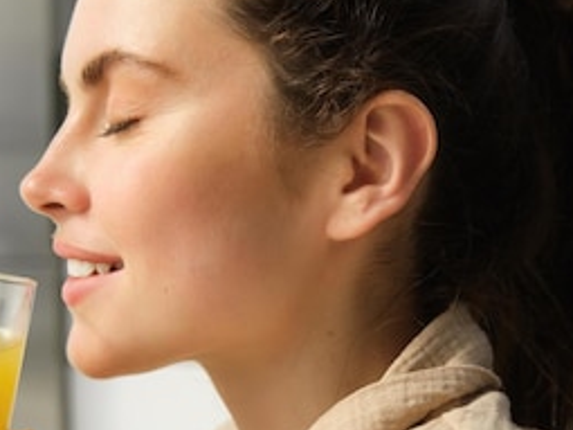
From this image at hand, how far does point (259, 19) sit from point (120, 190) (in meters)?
0.16

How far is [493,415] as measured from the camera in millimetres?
834

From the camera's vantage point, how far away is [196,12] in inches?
37.1

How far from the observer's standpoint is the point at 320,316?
99 centimetres

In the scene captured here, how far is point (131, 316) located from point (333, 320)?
0.54ft

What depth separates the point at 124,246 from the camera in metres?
0.92

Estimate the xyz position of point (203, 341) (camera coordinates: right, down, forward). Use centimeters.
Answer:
(-6, 9, 94)

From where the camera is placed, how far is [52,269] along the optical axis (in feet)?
15.3

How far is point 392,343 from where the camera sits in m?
1.04

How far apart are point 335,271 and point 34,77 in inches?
143

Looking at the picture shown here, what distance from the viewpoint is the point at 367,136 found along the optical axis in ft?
3.17

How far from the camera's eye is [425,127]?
96 centimetres

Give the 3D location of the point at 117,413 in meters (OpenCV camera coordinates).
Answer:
(-0.60, 0.71, 4.73)

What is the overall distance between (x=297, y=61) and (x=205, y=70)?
2.6 inches

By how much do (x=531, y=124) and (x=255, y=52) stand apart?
27 centimetres

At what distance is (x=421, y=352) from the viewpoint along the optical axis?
91 cm

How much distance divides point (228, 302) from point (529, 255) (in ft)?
0.96

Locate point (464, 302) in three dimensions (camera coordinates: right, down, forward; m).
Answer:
(0.14, 0.07, 1.05)
